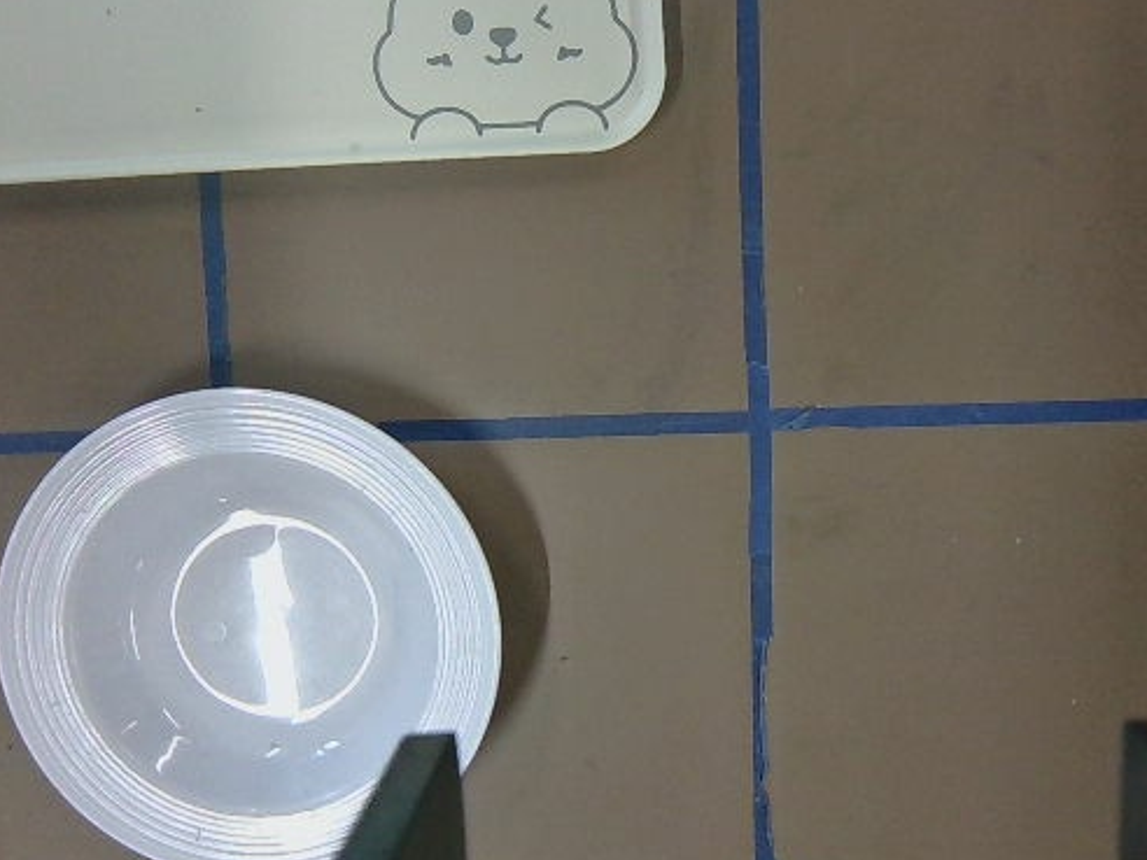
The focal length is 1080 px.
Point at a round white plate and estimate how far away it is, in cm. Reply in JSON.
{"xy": [50, 691], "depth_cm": 48.1}
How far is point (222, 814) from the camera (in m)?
0.49
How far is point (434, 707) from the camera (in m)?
0.49
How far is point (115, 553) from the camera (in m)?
0.48
